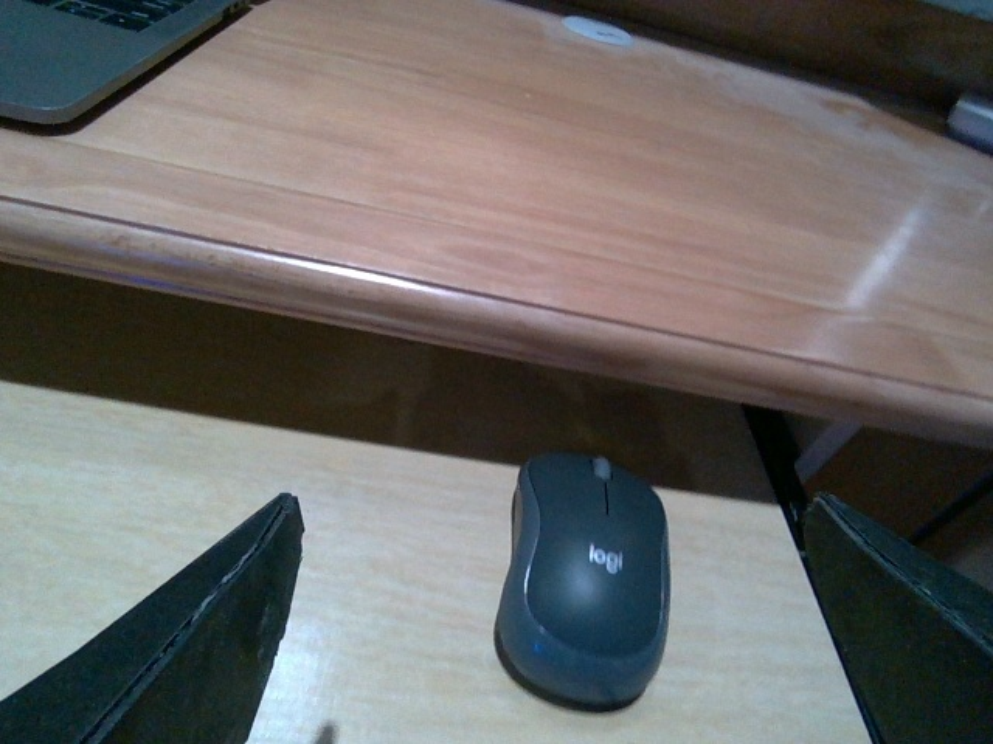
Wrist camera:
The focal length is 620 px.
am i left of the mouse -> yes
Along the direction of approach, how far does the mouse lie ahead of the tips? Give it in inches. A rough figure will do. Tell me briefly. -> Measured along the approach axis, the fingertips are short of the mouse by 2 inches.
